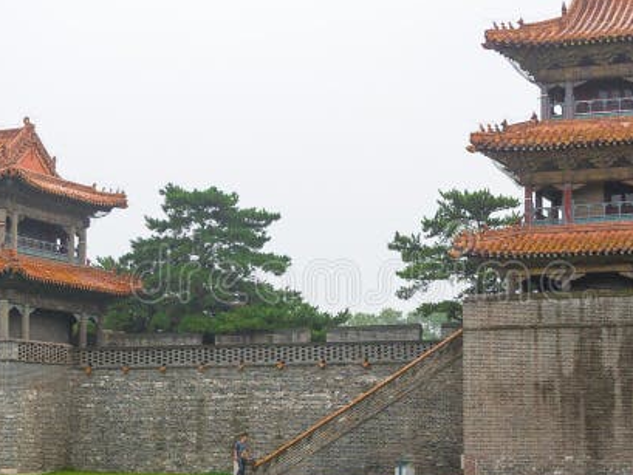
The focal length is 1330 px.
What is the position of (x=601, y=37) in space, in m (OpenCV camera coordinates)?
(6.90, -4.84, 32.21)

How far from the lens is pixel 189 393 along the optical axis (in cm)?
3636

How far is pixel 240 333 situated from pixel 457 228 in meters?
9.83

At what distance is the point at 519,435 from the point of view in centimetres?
2948

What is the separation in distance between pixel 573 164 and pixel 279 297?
2058 centimetres

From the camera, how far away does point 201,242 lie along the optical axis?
166 ft

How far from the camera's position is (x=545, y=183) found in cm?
3232

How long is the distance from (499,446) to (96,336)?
17.1 meters

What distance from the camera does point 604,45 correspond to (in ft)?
106

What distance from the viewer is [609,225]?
31238mm

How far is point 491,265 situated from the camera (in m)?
31.5

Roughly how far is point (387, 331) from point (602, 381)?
8678mm

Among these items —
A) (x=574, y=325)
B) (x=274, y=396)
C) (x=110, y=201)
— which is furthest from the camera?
(x=110, y=201)

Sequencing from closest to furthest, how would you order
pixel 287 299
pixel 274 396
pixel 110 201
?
pixel 274 396, pixel 110 201, pixel 287 299

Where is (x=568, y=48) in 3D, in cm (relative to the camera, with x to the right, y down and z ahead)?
(622, -465, 3276)

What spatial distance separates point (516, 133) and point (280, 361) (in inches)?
347

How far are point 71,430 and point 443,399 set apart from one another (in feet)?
38.6

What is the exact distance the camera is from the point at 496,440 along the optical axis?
97.0ft

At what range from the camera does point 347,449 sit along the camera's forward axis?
1207 inches

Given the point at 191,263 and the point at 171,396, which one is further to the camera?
the point at 191,263

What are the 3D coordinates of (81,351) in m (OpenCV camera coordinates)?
(-6.65, 3.24, 37.96)

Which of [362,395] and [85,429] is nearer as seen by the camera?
[362,395]
